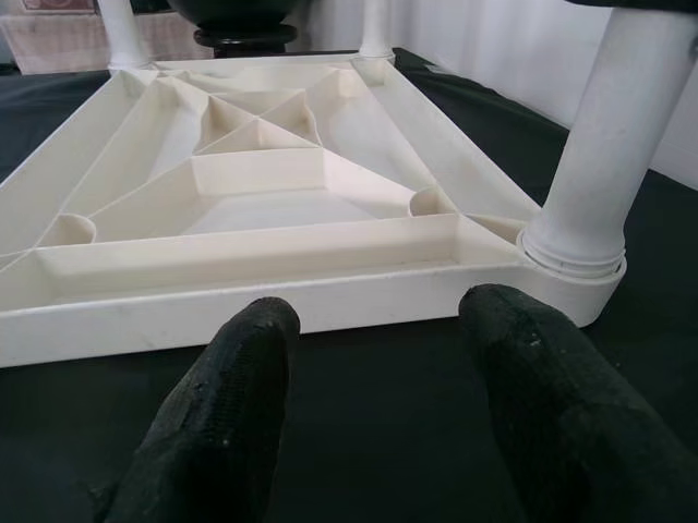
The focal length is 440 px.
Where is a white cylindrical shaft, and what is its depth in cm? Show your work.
Position in the image: (646, 59)
Edge pixels: (574, 122), (652, 154)
Apparent size = √((652 - 574)² + (154 - 122)²) = 84 px
Real size ≈ 3.2 cm
Depth = focal length · real size / apparent size = 440 · 3.2 / 84 = 16.8 cm
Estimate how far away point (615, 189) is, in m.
0.181
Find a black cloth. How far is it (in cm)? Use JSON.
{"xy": [386, 416], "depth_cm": 17.9}
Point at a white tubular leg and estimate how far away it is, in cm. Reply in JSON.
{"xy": [129, 55], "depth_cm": 49.3}
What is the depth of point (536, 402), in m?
0.067
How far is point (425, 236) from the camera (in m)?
0.239
